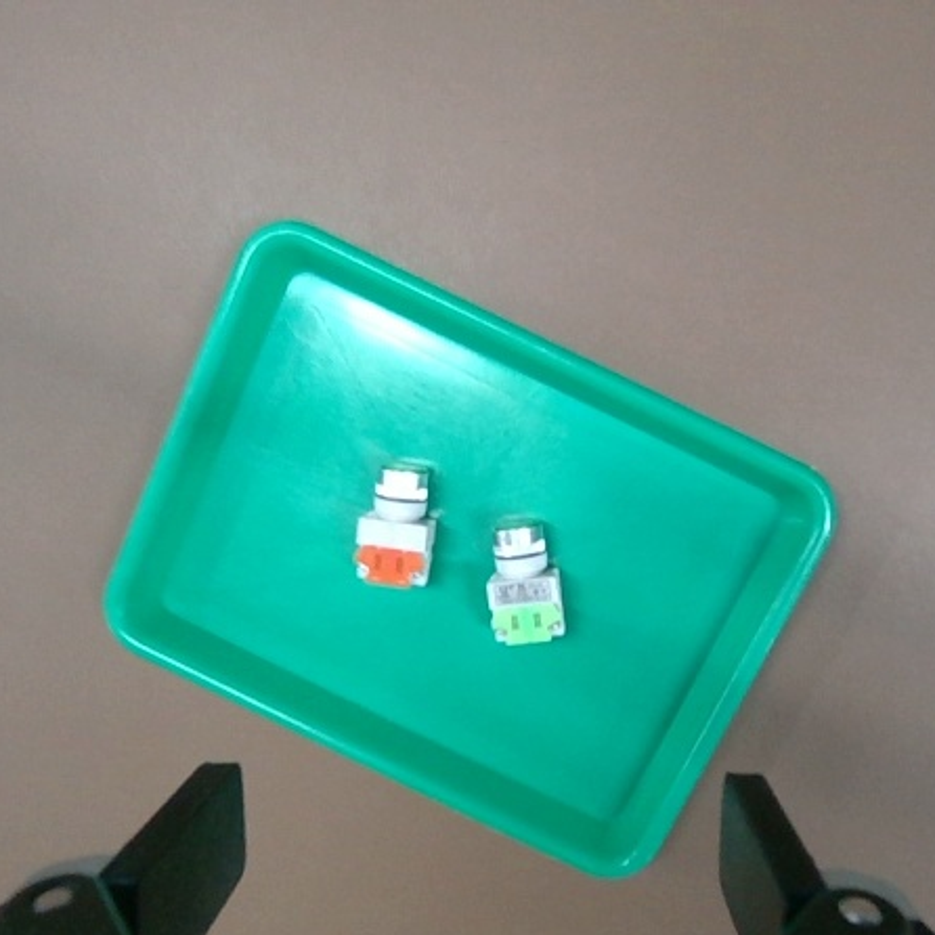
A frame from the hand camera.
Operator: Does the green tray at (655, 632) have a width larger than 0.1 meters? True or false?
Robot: true
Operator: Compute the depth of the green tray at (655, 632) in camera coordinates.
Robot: Roughly 45.4 centimeters.
